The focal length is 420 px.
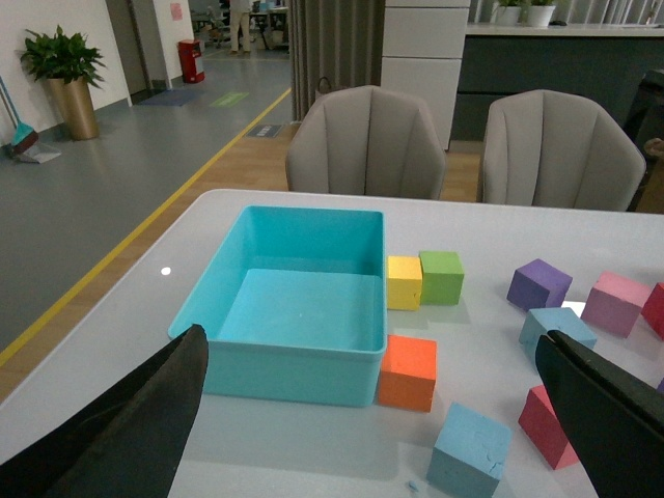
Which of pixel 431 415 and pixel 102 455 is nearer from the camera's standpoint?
pixel 102 455

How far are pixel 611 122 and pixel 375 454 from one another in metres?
0.995

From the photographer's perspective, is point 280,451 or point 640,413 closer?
point 640,413

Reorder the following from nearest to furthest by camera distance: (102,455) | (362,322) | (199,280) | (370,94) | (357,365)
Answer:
(102,455) → (357,365) → (199,280) → (362,322) → (370,94)

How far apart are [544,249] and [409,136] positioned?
427mm

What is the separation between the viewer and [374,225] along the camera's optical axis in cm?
68.2

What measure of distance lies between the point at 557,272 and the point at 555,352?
58.2 cm

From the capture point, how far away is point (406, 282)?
1.943 ft

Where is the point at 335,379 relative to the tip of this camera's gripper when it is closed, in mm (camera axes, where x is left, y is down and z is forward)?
(4, 112, 343)

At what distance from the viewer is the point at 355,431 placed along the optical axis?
458 millimetres

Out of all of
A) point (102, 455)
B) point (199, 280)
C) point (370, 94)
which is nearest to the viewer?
point (102, 455)

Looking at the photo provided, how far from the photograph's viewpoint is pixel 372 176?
108.5 centimetres

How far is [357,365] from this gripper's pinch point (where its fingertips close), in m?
0.337

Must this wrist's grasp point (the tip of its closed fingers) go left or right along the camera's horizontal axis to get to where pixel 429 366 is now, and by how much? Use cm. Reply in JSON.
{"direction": "right", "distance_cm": 9.8}

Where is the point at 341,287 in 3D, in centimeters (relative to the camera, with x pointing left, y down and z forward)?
(-1.7, 5.2, 66.7)

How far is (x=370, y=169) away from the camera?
1078 millimetres

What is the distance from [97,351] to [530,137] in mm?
1037

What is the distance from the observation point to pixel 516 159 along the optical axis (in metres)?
1.036

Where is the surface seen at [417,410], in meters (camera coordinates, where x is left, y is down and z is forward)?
(-0.099, 0.177, 0.471)

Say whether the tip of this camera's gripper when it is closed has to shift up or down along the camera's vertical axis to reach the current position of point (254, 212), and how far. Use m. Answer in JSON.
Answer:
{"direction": "up", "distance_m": 0.094}

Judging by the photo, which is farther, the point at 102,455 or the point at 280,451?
the point at 280,451

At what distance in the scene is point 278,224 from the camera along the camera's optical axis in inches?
27.67

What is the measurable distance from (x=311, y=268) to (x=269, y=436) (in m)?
0.317

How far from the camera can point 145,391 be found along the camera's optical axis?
7.5cm

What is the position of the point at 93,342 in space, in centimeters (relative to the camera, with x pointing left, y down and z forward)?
(33.4, 12.3, 57.9)

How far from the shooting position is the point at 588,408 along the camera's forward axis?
0.274 ft

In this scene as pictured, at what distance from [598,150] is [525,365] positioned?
73.9 centimetres
